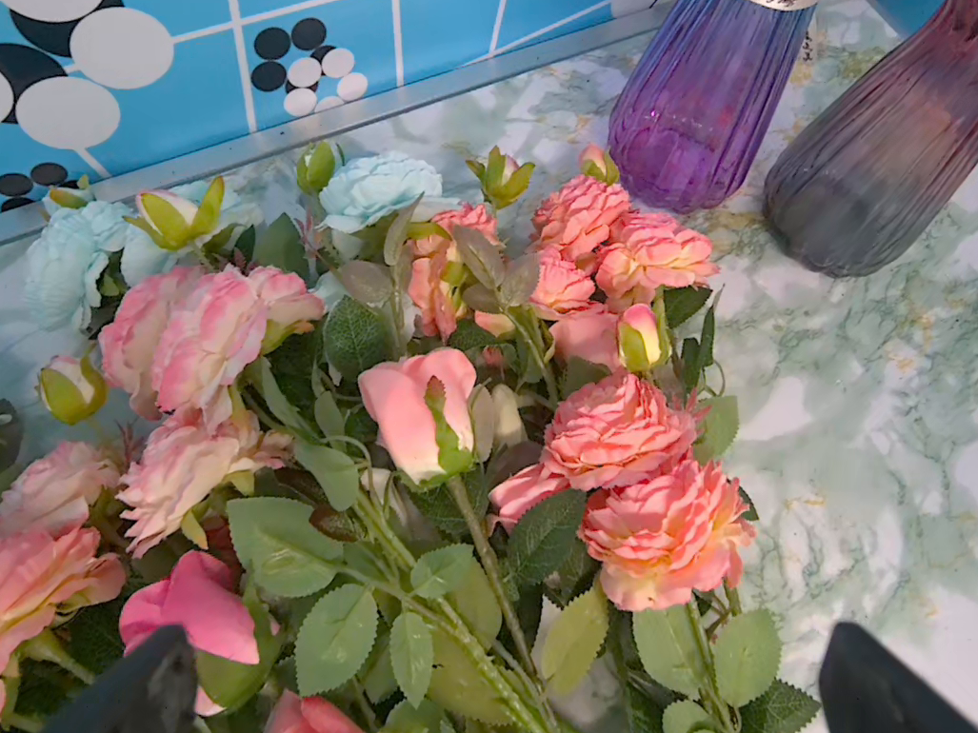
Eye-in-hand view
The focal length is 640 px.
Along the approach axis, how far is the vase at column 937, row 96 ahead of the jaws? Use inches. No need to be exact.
12 in.

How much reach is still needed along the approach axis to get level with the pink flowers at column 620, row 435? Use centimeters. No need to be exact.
18 cm.

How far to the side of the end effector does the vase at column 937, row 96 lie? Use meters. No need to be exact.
Right: 0.24 m.

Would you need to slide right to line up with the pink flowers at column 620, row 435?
Yes.

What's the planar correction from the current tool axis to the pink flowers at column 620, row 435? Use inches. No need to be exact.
Right: 2 in; down: 4 in.

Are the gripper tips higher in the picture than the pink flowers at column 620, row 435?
No.

